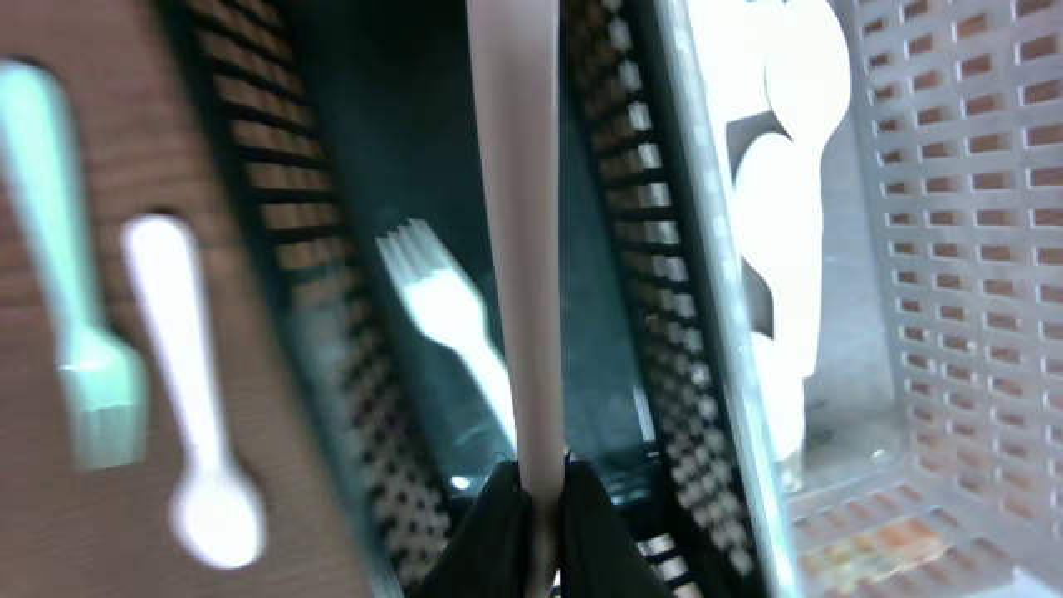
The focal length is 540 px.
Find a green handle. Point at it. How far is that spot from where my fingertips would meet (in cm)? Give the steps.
Where the fingertips would meet: pixel (530, 490), depth ~ 9.5 cm
Green handle: pixel (42, 165), depth ~ 20.9 cm
Forward = object depth - fingertip depth = 20.9 - 9.5 = 11.4 cm
Right of the fingertips ~ -19.2 cm
Down from the fingertips ~ -8.6 cm
Straight-line distance = sqrt(forward**2 + right**2 + down**2) = sqrt(11.4**2 + (-19.2)**2 + (-8.6)**2) = 23.9 cm
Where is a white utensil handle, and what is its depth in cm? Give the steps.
Pixel: (156, 235)
Opposite edges: (153, 215), (203, 466)
Apparent size = sqrt((203 - 153)**2 + (466 - 215)**2) = 256 px
Actual size ~ 11.0 cm
Depth = focal length * actual size / apparent size = 540 * 11.0 / 256 = 23.2 cm
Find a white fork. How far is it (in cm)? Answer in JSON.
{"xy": [440, 298], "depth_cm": 22.9}
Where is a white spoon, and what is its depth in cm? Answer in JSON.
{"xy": [216, 504], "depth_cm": 23.7}
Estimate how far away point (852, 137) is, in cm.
23.8
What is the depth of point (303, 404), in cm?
15.2
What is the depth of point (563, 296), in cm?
23.7
